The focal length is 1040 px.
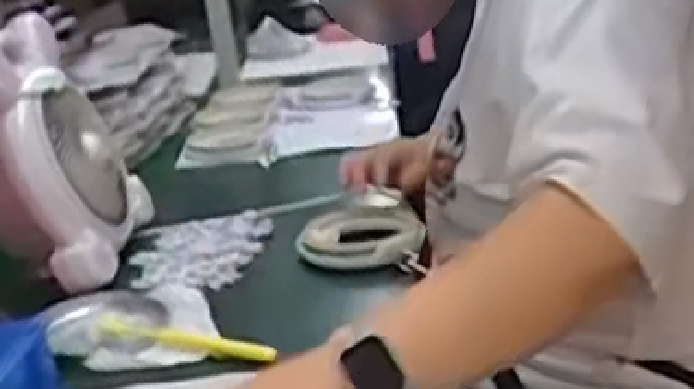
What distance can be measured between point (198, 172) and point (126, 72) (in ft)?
0.783

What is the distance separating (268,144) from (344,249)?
45.8 centimetres

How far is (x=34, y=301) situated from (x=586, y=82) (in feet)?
2.305

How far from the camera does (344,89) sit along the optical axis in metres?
1.759

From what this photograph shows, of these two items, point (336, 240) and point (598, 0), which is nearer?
point (598, 0)

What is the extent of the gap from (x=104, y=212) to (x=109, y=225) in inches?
0.58

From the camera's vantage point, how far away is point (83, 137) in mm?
1069

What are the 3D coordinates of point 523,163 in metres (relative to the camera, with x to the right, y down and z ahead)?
(0.128, -0.023, 0.755)

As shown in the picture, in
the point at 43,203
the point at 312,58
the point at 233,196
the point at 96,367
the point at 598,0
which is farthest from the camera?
the point at 312,58

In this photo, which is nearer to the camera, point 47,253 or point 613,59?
point 613,59

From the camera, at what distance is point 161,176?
1437 millimetres

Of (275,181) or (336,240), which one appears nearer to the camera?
(336,240)

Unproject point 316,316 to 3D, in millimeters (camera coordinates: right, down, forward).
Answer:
(-32, 126, 1073)

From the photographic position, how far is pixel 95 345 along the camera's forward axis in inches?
35.64

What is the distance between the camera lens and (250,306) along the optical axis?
1.084 metres

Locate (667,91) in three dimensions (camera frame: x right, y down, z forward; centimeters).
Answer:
(24.1, -7.8, 78.7)

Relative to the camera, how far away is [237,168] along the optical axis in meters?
1.442

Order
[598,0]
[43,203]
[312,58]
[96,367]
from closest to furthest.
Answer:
1. [598,0]
2. [96,367]
3. [43,203]
4. [312,58]

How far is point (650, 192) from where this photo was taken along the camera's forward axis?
0.706 meters

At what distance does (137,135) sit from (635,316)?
2.731ft

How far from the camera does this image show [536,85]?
783 mm

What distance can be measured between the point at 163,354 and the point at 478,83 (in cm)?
36.6

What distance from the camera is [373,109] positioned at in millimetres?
1638
